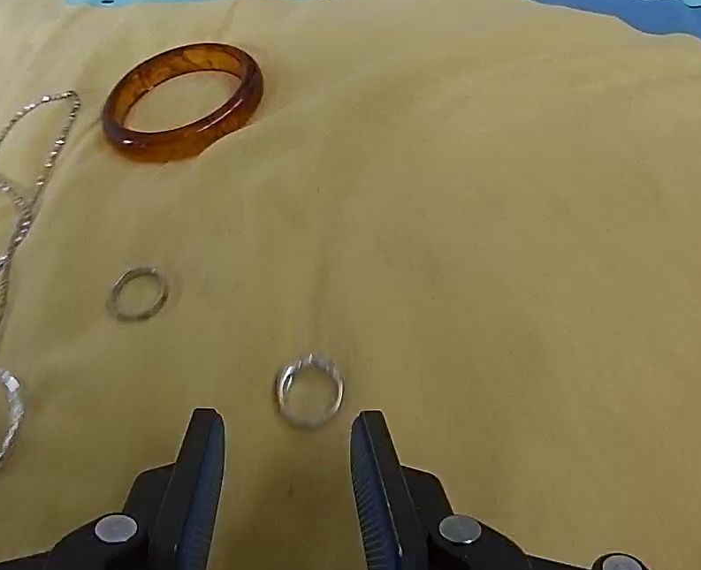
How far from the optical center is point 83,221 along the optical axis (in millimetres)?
198

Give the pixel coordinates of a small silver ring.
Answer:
(310, 390)

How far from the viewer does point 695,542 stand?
108mm

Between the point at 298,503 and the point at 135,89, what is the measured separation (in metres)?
0.206

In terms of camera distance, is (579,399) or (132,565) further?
(579,399)

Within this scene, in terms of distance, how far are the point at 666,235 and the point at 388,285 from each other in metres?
0.096

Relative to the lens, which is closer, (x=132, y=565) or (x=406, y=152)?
(x=132, y=565)

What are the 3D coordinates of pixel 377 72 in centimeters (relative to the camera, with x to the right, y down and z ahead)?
(1.3, -9.2, 22.4)

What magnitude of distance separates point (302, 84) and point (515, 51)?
9.8 cm

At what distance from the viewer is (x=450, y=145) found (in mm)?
194

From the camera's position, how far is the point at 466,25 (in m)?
0.242

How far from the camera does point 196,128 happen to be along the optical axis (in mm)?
210

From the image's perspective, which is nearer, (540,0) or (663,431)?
(663,431)

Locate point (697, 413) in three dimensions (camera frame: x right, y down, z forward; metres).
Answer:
(0.098, 0.035, 0.127)

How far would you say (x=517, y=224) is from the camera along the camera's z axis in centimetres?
17.1

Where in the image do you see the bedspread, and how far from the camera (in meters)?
(496, 216), 0.173 meters

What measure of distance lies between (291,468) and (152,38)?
249 millimetres

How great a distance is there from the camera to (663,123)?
18.8cm

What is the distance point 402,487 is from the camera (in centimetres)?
8.9
